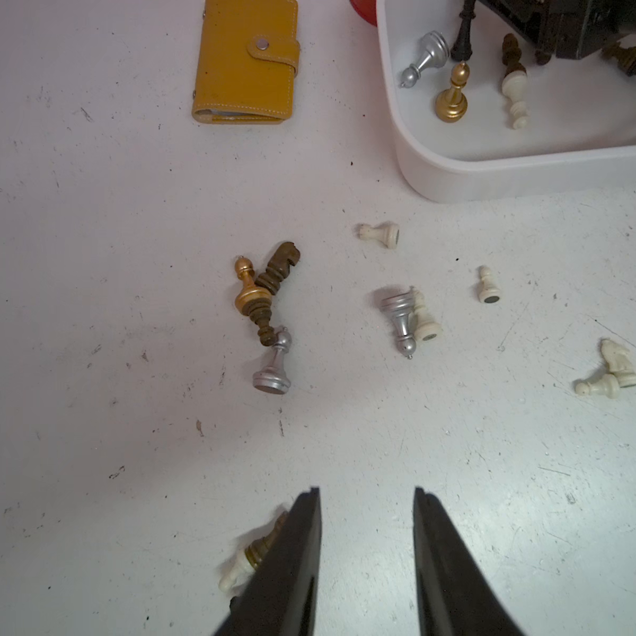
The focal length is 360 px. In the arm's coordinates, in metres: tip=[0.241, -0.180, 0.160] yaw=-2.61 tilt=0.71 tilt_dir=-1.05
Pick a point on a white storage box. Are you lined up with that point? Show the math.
White storage box: at (603, 135)
Going straight down, the gripper lands at: (361, 449)
Offset right in the picture: about 0.194 m
Offset up in the picture: about 0.223 m
Picture right, in the arm's axes = (cos(yaw), sin(yaw)) = (cos(-2.61), sin(-2.61)) = (-0.862, -0.507)
Picture up, in the arm's axes = (-sin(yaw), cos(yaw)) = (0.507, -0.862)
Move = offset right * picture right + offset up * picture up = 0.194 * (-0.862, -0.507) + 0.223 * (0.507, -0.862) = (-0.054, -0.291) m
Goal = tip + move = (0.241, -0.180) + (-0.054, -0.291) = (0.187, -0.471) m
Distance to move = sqrt((-0.054)^2 + (-0.291)^2) = 0.296 m
Lined up (within 0.02 m)? 0.296 >= 0.02, so no
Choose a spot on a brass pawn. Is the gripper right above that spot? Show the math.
Brass pawn: at (452, 102)
Going straight down, the gripper lands at: (361, 449)
Offset right in the picture: about 0.071 m
Offset up in the picture: about 0.240 m
Picture right, in the arm's axes = (cos(yaw), sin(yaw)) = (cos(-2.61), sin(-2.61)) = (-0.862, -0.507)
Picture up, in the arm's axes = (-sin(yaw), cos(yaw)) = (0.507, -0.862)
Move = offset right * picture right + offset up * picture up = 0.071 * (-0.862, -0.507) + 0.240 * (0.507, -0.862) = (0.060, -0.243) m
Goal = tip + move = (0.241, -0.180) + (0.060, -0.243) = (0.301, -0.423) m
Distance to move = sqrt(0.060^2 + (-0.243)^2) = 0.250 m
Lined up (within 0.02 m)? 0.250 >= 0.02, so no
